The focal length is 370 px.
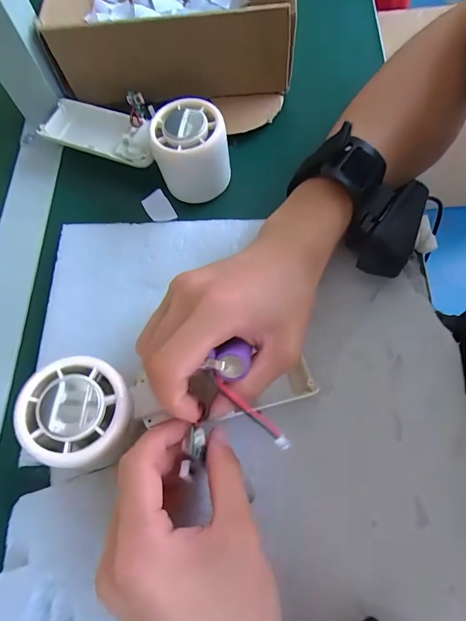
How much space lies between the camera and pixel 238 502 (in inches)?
7.21

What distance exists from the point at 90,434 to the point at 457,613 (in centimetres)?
21.2

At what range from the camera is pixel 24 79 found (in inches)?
12.50

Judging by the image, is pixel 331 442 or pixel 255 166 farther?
pixel 255 166

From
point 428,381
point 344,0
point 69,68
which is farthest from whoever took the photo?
point 344,0

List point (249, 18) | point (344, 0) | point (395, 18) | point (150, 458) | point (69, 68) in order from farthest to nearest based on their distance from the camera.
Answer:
point (395, 18), point (344, 0), point (69, 68), point (249, 18), point (150, 458)

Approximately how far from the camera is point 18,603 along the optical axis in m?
0.208

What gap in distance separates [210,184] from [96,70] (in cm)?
13.6

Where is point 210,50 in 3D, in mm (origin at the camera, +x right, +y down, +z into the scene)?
(-17, -201, 290)

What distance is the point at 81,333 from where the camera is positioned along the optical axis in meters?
0.264

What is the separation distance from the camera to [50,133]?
316 mm

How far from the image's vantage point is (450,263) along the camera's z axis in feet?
4.134

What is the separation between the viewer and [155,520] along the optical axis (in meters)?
0.160

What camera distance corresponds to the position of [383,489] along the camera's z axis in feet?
0.719

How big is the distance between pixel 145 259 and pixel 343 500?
0.209 m

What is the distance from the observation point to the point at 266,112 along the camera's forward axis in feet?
1.096

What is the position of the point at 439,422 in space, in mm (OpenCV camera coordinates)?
(127, 69, 230)

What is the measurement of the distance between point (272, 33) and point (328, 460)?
1.020 ft

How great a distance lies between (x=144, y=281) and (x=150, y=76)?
17.3 cm

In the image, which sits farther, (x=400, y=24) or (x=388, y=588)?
(x=400, y=24)

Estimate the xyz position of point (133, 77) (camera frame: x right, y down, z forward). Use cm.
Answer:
(-8.1, -19.2, 30.7)

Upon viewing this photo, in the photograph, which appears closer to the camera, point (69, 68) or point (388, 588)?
point (388, 588)

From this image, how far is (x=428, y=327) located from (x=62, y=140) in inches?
12.53
